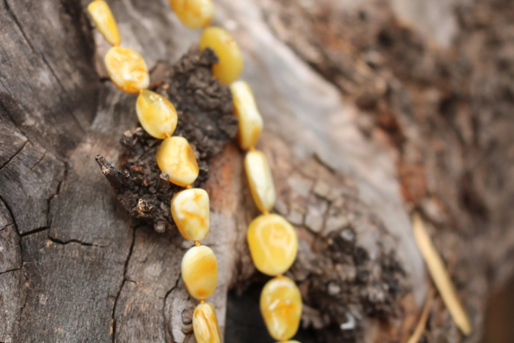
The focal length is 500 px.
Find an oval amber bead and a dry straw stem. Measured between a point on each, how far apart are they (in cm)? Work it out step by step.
Oval amber bead: at (246, 114), depth ≈ 10.9 cm
Dry straw stem: at (440, 276), depth ≈ 12.5 cm
Offset across the image ≈ 6.2 cm
Depth offset = 12.5 − 10.9 = 1.6 cm
Distance = √(offset across the image² + depth offset²) = √(6.2² + 1.6²) = 6.4 cm
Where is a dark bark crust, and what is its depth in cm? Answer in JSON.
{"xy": [191, 124], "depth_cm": 10.2}
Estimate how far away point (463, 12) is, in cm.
17.5
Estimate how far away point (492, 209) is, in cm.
17.4
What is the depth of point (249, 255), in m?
0.106
